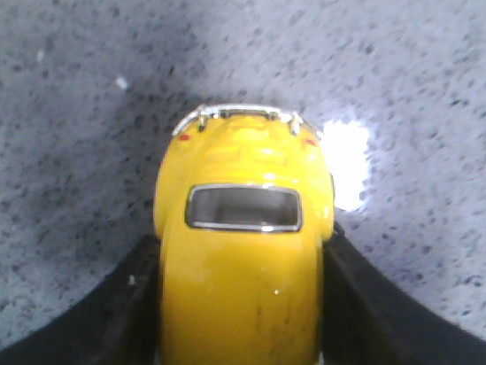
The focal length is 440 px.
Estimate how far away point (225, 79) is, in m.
0.123
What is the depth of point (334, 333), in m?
0.068
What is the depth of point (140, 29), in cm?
12.2
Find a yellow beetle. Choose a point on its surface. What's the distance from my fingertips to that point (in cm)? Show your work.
Where the fingertips would meet: pixel (238, 289), depth ≈ 11.6 cm
Yellow beetle: pixel (244, 209), depth ≈ 9.3 cm
Ahead = object depth − fingertip depth = 9.3 − 11.6 = -2.3 cm
Right of the fingertips ≈ 0.1 cm
Down from the fingertips ≈ -2.3 cm
Distance = √(ahead² + right² + down²) = √((-2.3)² + 0.1² + (-2.3)²) = 3.3 cm
